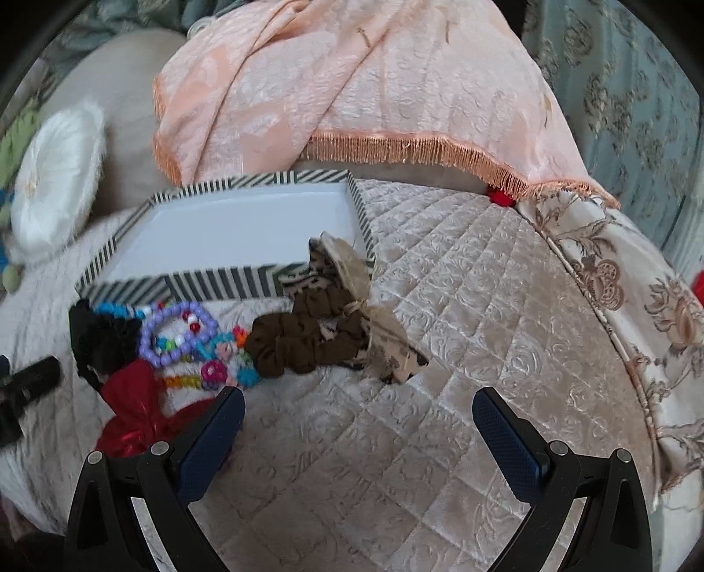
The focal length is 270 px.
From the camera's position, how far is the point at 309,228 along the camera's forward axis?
0.307 m

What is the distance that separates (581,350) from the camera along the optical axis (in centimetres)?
20.1

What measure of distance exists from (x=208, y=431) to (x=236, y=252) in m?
0.235

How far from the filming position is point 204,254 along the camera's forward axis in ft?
0.878

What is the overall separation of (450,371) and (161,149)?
57.0 cm

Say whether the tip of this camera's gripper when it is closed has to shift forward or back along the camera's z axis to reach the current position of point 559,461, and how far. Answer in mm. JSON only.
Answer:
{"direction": "back", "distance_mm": 76}

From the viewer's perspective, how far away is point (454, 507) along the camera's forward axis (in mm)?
116

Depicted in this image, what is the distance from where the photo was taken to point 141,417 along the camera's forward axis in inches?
4.68

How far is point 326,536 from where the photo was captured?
0.105 m

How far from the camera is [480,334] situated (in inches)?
8.27

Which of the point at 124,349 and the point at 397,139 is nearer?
the point at 124,349

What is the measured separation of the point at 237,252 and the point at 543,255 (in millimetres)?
424

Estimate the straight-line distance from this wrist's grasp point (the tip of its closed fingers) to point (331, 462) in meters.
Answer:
0.050

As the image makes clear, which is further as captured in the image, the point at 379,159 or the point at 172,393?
the point at 379,159

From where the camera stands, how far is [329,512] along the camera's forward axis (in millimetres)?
114

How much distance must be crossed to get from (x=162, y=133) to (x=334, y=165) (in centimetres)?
33.6

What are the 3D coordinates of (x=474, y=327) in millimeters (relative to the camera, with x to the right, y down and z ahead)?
(102, 13, 216)

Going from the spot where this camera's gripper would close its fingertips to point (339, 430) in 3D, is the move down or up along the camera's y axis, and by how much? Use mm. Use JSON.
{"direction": "down", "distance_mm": 34}

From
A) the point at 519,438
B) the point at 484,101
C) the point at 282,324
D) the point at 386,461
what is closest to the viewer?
the point at 519,438

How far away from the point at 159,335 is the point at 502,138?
23.74 inches

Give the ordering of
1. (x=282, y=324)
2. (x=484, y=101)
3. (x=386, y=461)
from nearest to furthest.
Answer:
1. (x=386, y=461)
2. (x=282, y=324)
3. (x=484, y=101)

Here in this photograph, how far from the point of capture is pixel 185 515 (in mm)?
40

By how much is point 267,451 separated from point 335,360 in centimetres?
7.2

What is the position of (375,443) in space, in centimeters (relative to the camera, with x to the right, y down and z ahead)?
(1.3, 7.7, 14.6)

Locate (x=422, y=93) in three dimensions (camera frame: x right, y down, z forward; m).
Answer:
(0.113, -0.360, 0.328)

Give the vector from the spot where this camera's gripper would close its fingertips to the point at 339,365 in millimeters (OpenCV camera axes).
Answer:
(-11, 0, 53)

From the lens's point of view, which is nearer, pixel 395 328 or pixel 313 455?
pixel 313 455
